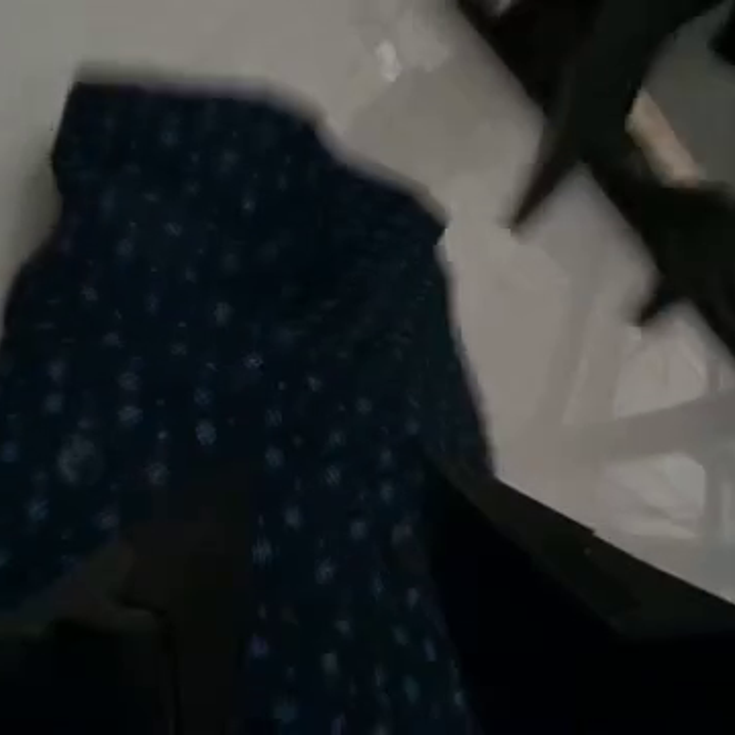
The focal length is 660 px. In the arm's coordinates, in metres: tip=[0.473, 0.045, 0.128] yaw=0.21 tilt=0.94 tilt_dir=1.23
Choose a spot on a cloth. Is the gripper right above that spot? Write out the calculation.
Cloth: pixel (229, 335)
Spot straight below the gripper: (81, 570)
Offset right in the picture ≈ 0.033 m
Offset up in the picture ≈ 0.079 m
Picture right, in the arm's axes = (cos(yaw), sin(yaw)) = (cos(0.21), sin(0.21)) = (0.978, 0.208)
Picture up, in the arm's axes = (-sin(yaw), cos(yaw)) = (-0.208, 0.978)
Move = offset right · picture right + offset up · picture up = 0.033 · (0.978, 0.208) + 0.079 · (-0.208, 0.978) = (0.016, 0.084) m
Target = tip + move = (0.473, 0.045) + (0.016, 0.084) = (0.489, 0.129) m
Distance to move = √(0.016² + 0.084²) = 0.086 m
Lined up (within 0.02 m)? 0.086 ≥ 0.02, so no
